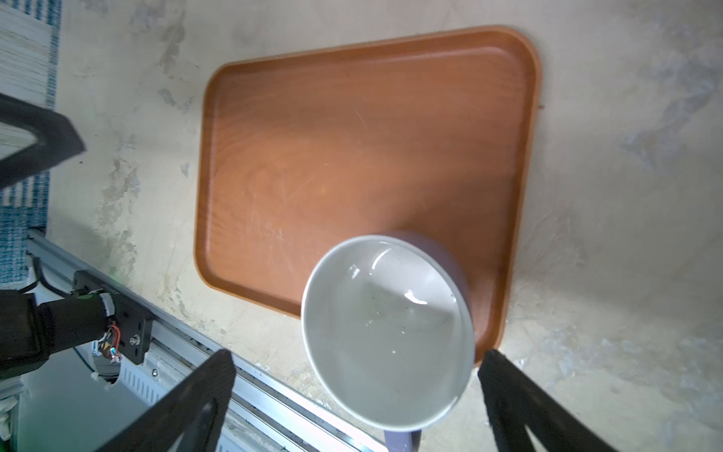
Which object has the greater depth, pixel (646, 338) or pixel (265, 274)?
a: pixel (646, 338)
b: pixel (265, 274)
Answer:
b
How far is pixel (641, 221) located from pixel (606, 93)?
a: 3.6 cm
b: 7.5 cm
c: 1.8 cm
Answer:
b
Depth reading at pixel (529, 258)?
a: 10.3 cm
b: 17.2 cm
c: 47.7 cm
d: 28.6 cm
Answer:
b
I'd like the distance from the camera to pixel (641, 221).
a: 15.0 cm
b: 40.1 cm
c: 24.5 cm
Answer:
a
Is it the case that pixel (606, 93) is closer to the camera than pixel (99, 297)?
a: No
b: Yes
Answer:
b
